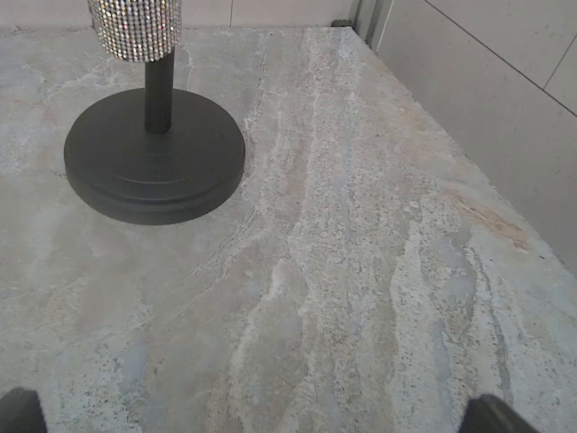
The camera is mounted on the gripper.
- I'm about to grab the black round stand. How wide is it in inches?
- 4.4 inches
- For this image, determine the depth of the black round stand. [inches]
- 10.9 inches
